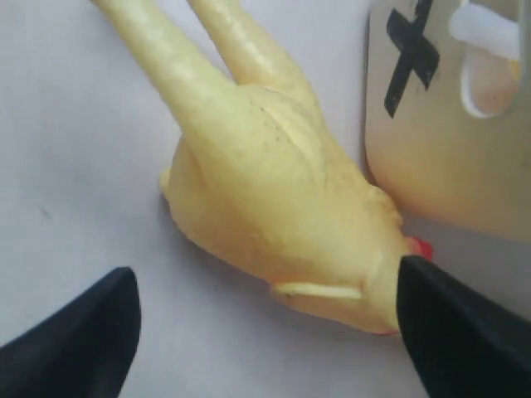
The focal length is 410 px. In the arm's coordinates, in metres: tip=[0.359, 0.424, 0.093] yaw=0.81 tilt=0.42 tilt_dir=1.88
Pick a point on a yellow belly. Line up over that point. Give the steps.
Yellow belly: at (274, 208)
Going straight down, the gripper lands at: (244, 269)
Offset right in the picture ≈ 0.006 m
Offset up in the picture ≈ 0.025 m
Picture right, in the arm's axes = (cos(yaw), sin(yaw)) = (cos(0.81), sin(0.81)) = (0.689, 0.724)
Picture up, in the arm's axes = (-sin(yaw), cos(yaw)) = (-0.724, 0.689)
Move = offset right × picture right + offset up × picture up = 0.006 × (0.689, 0.724) + 0.025 × (-0.724, 0.689) = (-0.014, 0.022) m
New position = tip + move = (0.359, 0.424) + (-0.014, 0.022) = (0.345, 0.446) m
Length of the move = √((-0.014)² + 0.022²) = 0.026 m
Lined up before the move (within 0.02 m)? 0.026 ≥ 0.02, so no
